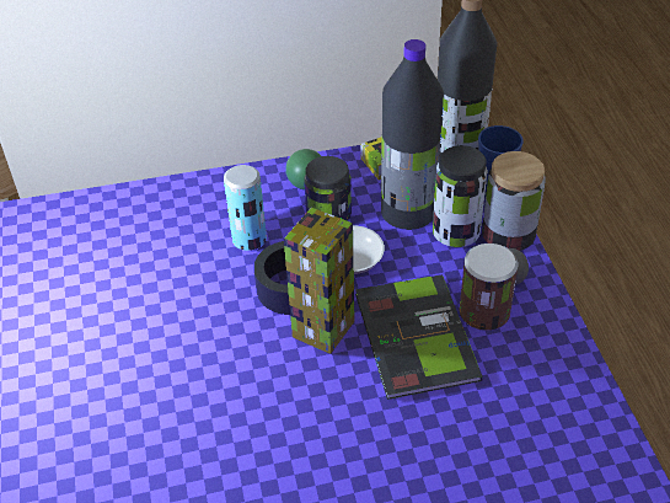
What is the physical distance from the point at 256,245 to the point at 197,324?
6.49 inches

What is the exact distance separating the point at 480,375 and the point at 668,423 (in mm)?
1244

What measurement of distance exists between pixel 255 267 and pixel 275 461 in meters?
0.30

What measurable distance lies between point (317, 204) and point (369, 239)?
9.5cm

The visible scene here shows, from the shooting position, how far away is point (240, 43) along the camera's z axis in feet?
5.88

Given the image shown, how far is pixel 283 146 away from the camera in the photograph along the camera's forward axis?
1.98m

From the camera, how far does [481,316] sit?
53.01 inches

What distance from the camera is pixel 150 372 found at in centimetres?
133.6

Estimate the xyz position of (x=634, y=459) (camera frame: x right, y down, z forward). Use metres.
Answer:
(0.384, 0.266, 1.214)

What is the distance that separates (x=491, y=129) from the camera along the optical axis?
5.016 feet

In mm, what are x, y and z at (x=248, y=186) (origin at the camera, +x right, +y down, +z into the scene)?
(-124, -94, 1403)

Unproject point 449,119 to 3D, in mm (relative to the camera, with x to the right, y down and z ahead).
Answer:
(182, -210, 1534)

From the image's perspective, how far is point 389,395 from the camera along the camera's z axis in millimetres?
1289

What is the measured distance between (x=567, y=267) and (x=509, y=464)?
5.218 feet

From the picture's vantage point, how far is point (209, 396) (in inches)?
51.32

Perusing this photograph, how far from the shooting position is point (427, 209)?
4.928ft

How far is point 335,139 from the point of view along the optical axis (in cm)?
200.0

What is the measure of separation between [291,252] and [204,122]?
73.0 centimetres
